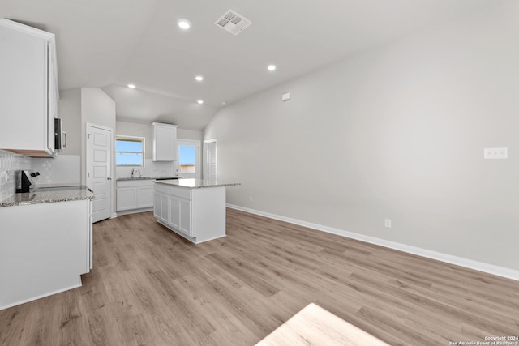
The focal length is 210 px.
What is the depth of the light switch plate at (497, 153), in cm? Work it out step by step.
Opposite edges: (483, 153), (507, 153)
Real size ≈ 27.8 cm
Apparent size = 507 − 483 = 24 px
Depth = focal length × real size / apparent size = 210 × 27.8 / 24 = 243.2 cm
